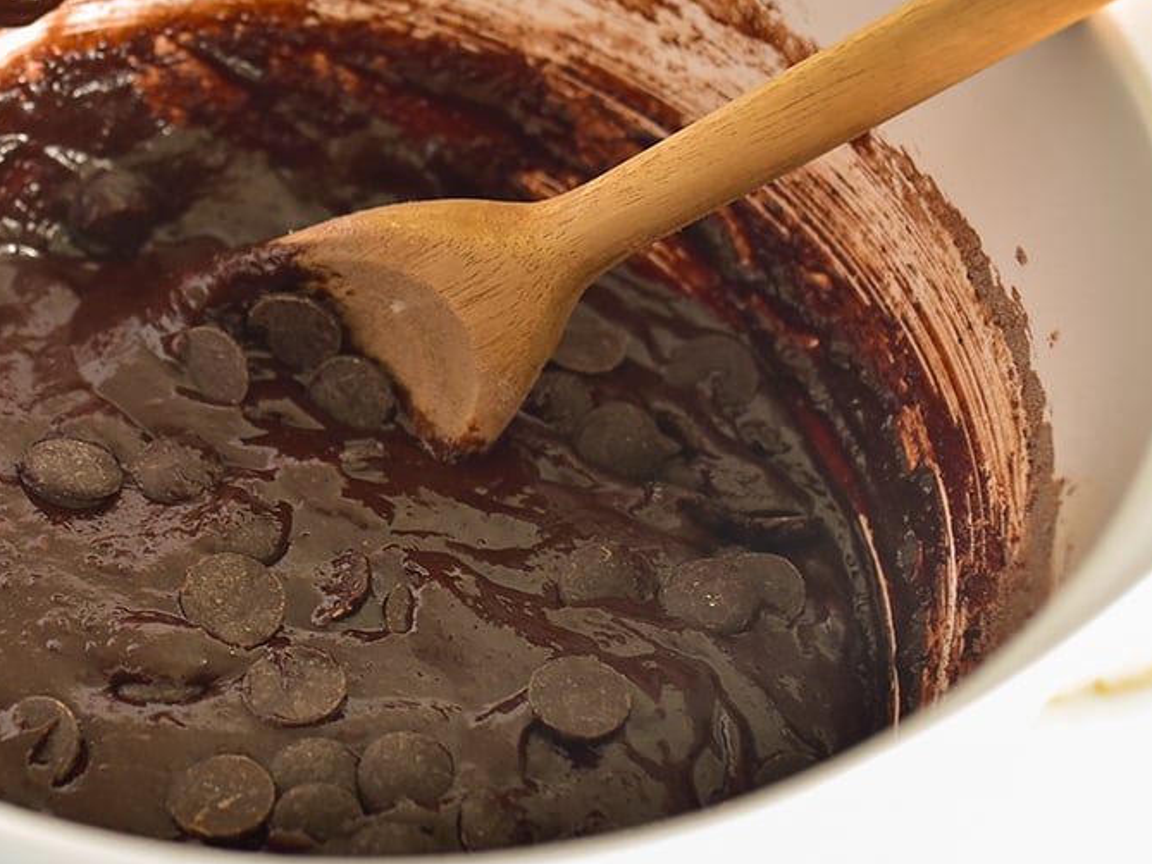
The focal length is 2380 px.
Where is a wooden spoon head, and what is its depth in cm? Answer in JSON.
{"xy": [446, 308], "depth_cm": 35.8}
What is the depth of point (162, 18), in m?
0.387
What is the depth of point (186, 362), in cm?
37.0
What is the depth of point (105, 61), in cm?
38.7
